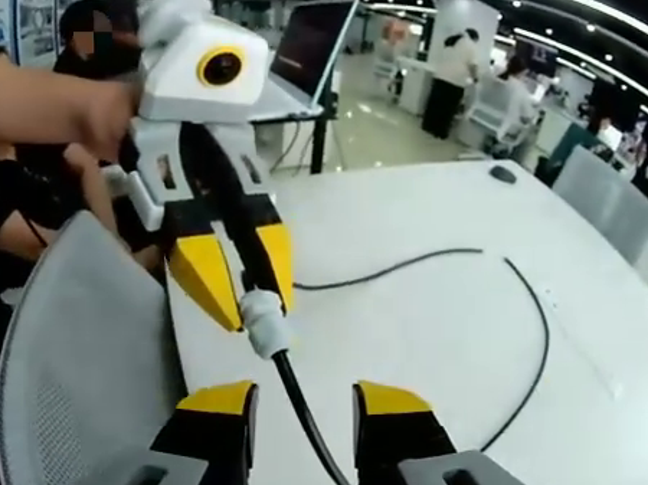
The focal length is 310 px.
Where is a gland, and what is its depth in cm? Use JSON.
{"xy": [267, 318], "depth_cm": 13.4}
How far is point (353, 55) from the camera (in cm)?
482.6
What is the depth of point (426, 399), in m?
0.293
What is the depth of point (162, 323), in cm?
35.4
